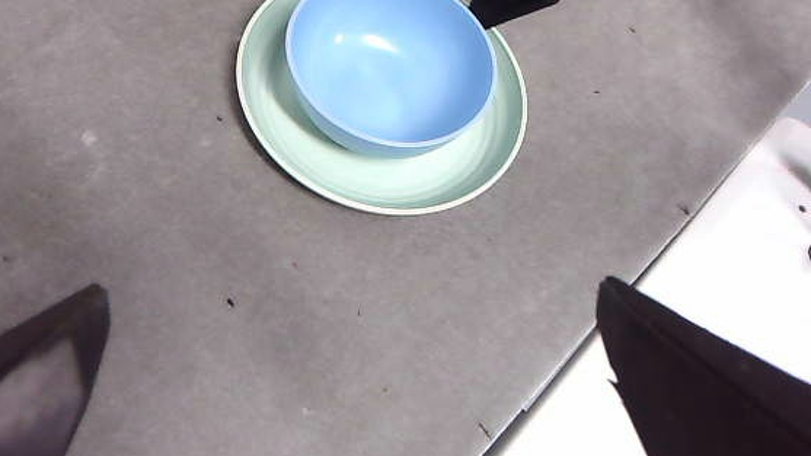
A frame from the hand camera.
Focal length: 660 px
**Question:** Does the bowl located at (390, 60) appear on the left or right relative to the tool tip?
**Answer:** My answer: right.

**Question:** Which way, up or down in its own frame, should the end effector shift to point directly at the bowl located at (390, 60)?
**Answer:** To aim directly at the bowl located at (390, 60), the end effector must shift, in its own frame, down.

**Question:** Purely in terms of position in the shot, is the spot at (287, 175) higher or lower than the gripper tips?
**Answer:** In the shot, the spot at (287, 175) appears higher than the gripper tips.

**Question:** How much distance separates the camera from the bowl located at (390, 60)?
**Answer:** I'd estimate 0.48 meters.

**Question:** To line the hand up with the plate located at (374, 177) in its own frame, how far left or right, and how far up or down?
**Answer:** It's 0.01 meters right and 0.10 meters down in the gripper's frame.

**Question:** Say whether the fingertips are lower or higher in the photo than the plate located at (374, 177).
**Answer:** In the photo, the fingertips appear lower than the plate located at (374, 177).

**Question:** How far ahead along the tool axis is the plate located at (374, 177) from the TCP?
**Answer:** Around 0.29 meters forward.

